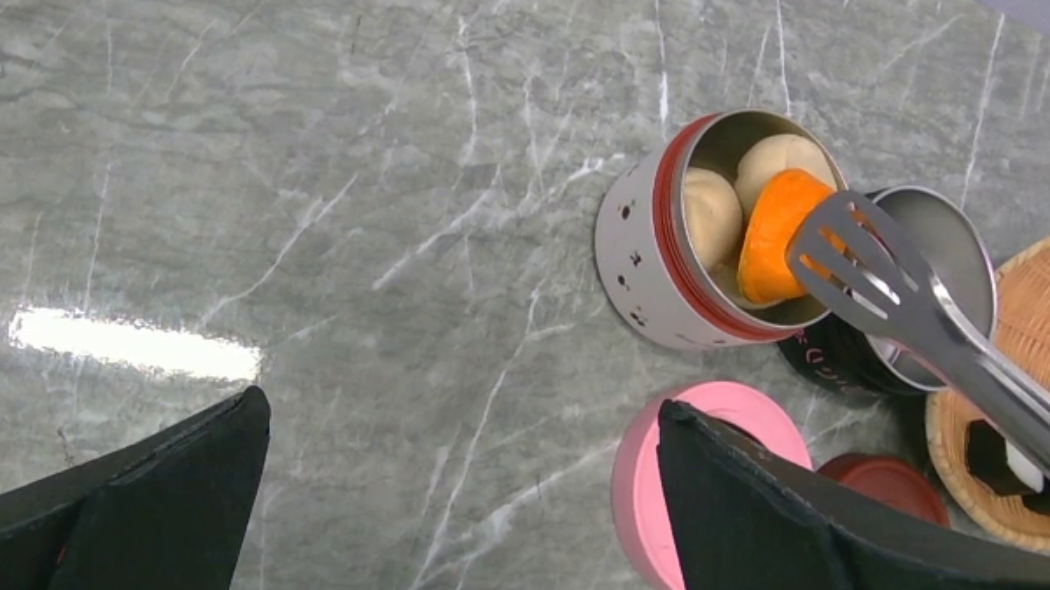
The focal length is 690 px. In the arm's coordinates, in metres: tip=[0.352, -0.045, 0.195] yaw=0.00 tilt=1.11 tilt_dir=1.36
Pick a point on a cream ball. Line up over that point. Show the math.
Cream ball: at (776, 154)
Where the gripper would land: (327, 436)
Gap right in the picture ≈ 0.190 m
Gap up in the picture ≈ 0.135 m
Picture right, in the arm's axes = (cos(yaw), sin(yaw)) = (cos(0.00), sin(0.00)) = (1.000, 0.000)
Picture up, in the arm's axes = (-sin(yaw), cos(yaw)) = (0.000, 1.000)
Move = gap right · picture right + gap up · picture up = 0.190 · (1.000, 0.000) + 0.135 · (0.000, 1.000) = (0.190, 0.135) m
Target = tip + move = (0.352, -0.045) + (0.190, 0.135) = (0.542, 0.090) m
Distance to move = √(0.190² + 0.135²) = 0.233 m
Lined up before the move (within 0.02 m)? 0.233 ≥ 0.02, so no
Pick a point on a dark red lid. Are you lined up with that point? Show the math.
Dark red lid: at (888, 482)
Where the gripper would land: (327, 436)
Gap right in the picture ≈ 0.335 m
Gap up in the picture ≈ -0.021 m
Picture right, in the arm's axes = (cos(yaw), sin(yaw)) = (cos(0.00), sin(0.00)) = (1.000, 0.000)
Picture up, in the arm's axes = (-sin(yaw), cos(yaw)) = (0.000, 1.000)
Move = gap right · picture right + gap up · picture up = 0.335 · (1.000, 0.000) + (-0.021) · (0.000, 1.000) = (0.335, -0.021) m
Target = tip + move = (0.352, -0.045) + (0.335, -0.021) = (0.687, -0.066) m
Distance to move = √(0.335² + (-0.021)²) = 0.336 m
Lined up (within 0.02 m)? 0.336 ≥ 0.02, so no
